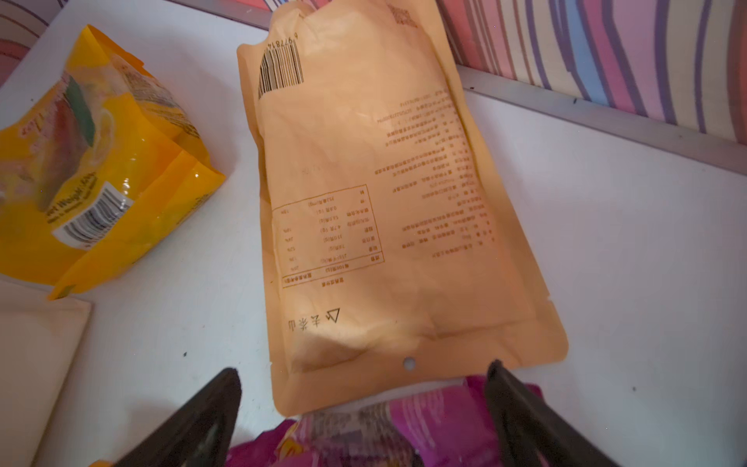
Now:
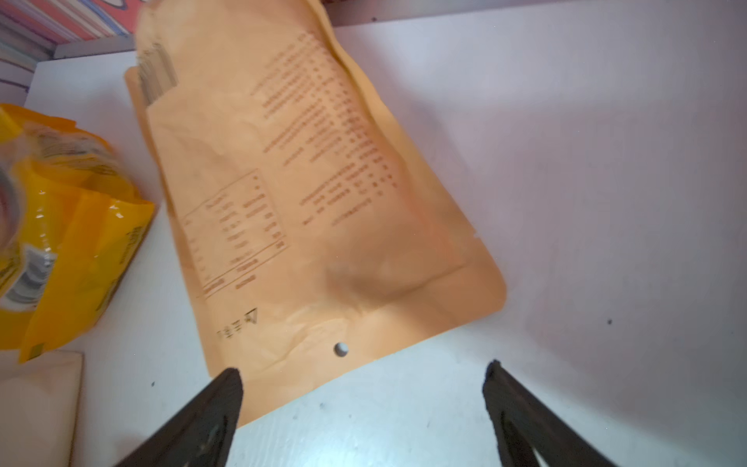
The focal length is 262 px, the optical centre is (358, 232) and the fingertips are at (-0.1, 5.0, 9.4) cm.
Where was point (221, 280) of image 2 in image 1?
[309, 275]
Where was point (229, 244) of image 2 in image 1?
[324, 243]
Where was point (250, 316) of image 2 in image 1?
[331, 315]
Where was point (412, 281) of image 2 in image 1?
[489, 322]
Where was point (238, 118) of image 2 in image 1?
[358, 136]
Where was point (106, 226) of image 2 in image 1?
[181, 186]
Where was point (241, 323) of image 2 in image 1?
[320, 318]
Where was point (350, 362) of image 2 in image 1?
[415, 376]
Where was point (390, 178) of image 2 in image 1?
[490, 233]
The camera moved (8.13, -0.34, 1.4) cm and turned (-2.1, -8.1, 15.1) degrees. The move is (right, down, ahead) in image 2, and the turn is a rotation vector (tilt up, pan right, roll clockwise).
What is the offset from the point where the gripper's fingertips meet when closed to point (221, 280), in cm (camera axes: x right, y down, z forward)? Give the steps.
Match in image 1: (309, 275)
Lens distortion: small
Corrected for the turn = (309, 275) rotated by (2.1, 8.1, -15.1) degrees = (358, 271)
Shift in x = 358 - 221 = 137 px
Pixels from centre = 358 - 358 = 0 px
Depth = (focal length × move right - pixels from centre × move ahead) / shift = (262 × 8.13 - 0 × 1.4) / 137 = (2130.06 - 0) / 137 = 2130.06 / 137 = 15.5 cm
Right of the camera = (x - centre x) × depth / focal length = (221 - 358) × 15.5 / 262 = -8.1 cm
Down from the camera = (y - centre y) × depth / focal length = (280 - 232) × 15.5 / 262 = 2.8 cm
From the fingertips = (right, down, depth) - fingertips = (-8.1, 2.8, 15.5) - (-0.1, 5.0, 9.4) = (-8.0, -2.2, 6.1) cm
Between the fingers? no
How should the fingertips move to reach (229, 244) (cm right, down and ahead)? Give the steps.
Match in image 1: (324, 243)
Lens distortion: small
Corrected for the turn = (324, 243) rotated by (2.1, 8.1, -15.1) degrees = (364, 237)
Shift in x = 364 - 229 = 135 px
Pixels from centre = 364 - 358 = 6 px
Depth = (focal length × move right - pixels from centre × move ahead) / shift = (262 × 8.13 - 6 × 1.4) / 135 = (2130.06 - 8.4) / 135 = 2121.66 / 135 = 15.7 cm
Right of the camera = (x - centre x) × depth / focal length = (229 - 358) × 15.7 / 262 = -7.7 cm
Down from the camera = (y - centre y) × depth / focal length = (244 - 232) × 15.7 / 262 = 0.7 cm
From the fingertips = (right, down, depth) - fingertips = (-7.7, 0.7, 15.7) - (-0.1, 5.0, 9.4) = (-7.6, -4.3, 6.3) cm
Between the fingers? no
